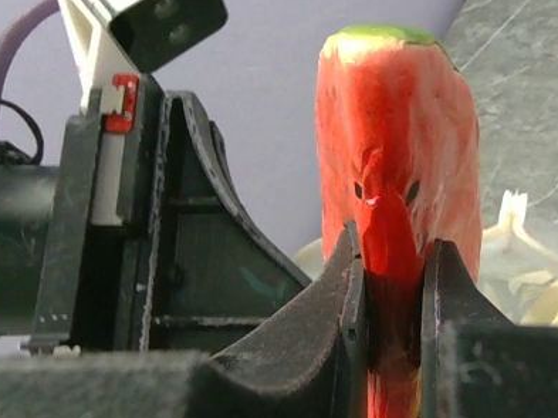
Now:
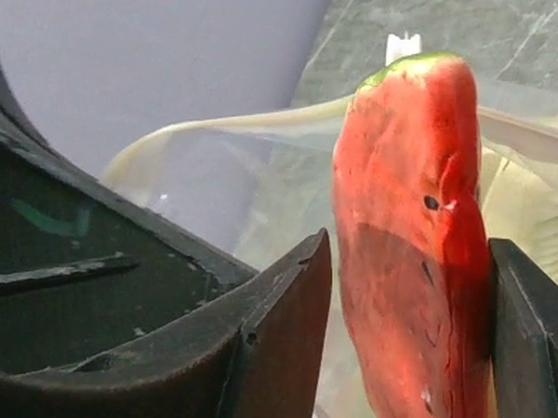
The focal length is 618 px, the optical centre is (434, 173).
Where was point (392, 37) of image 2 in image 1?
hidden
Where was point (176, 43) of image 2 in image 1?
[268, 130]
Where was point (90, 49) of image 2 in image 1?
hidden
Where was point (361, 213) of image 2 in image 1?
moved
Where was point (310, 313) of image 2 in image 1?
on the gripper
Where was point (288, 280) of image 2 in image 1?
on the gripper
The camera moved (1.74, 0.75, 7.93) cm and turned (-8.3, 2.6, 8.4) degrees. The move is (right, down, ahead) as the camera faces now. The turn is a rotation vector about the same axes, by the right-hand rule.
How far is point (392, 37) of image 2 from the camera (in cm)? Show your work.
In image 1: hidden, so can't triangulate
Depth by eye ≈ 56.9 cm
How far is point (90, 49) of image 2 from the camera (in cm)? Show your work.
In image 1: hidden, so can't triangulate
Depth by eye ≈ 52.2 cm
